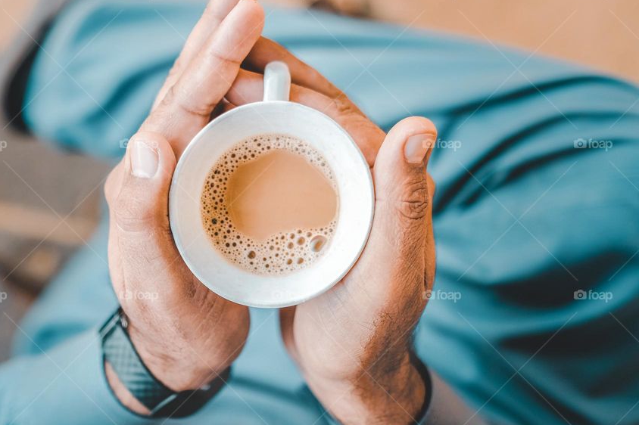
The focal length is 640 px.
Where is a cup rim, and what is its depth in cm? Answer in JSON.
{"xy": [174, 203], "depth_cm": 24.2}
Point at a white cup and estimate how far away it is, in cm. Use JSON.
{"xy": [249, 128], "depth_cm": 25.9}
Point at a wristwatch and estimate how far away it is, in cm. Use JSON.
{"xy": [146, 380], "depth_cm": 30.0}
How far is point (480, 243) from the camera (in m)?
0.332
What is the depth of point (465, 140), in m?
0.333
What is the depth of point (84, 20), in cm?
36.4
